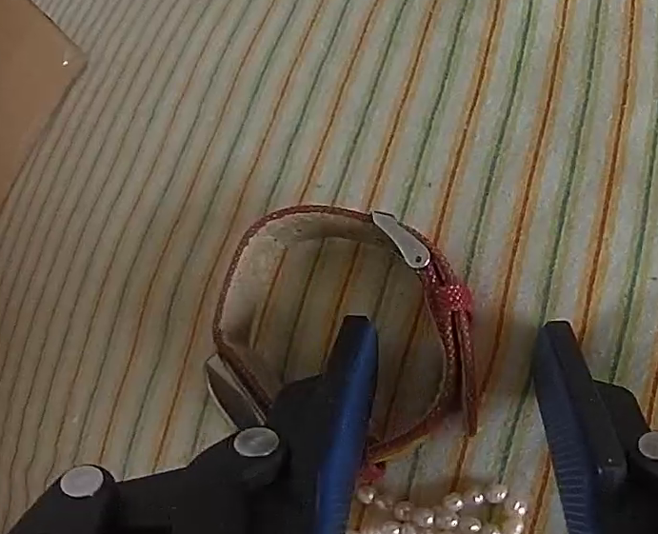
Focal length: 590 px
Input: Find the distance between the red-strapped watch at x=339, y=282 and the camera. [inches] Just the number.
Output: 6
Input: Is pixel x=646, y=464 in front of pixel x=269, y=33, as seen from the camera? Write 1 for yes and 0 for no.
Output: 1
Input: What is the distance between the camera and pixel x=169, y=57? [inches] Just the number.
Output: 7
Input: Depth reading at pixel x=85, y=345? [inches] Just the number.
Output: 7
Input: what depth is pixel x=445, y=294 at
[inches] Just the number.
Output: 5
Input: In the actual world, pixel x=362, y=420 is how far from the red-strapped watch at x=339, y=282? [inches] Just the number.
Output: 2
